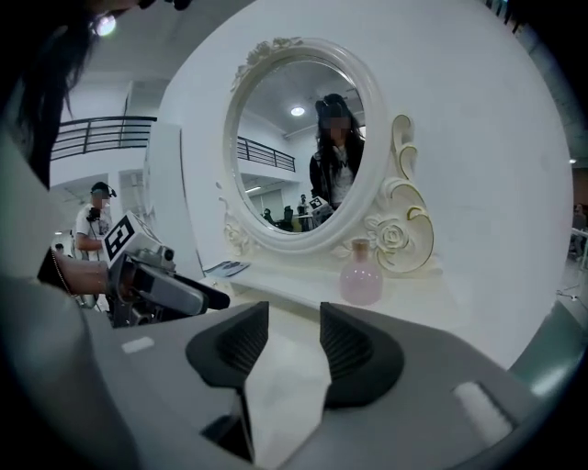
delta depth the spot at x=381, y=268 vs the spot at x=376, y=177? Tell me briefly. About 0.035 metres further away.
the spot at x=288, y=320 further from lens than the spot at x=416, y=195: Yes.
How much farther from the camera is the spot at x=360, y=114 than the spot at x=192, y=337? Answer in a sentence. The gap is 0.189 metres.
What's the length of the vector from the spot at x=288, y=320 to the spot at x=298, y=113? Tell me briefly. 0.550 metres
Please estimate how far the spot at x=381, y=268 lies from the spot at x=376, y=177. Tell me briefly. About 0.182 metres, straight-line.
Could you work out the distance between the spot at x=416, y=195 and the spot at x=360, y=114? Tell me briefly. ~0.207 metres
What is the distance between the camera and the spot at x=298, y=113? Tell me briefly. Looks like 0.317 metres.
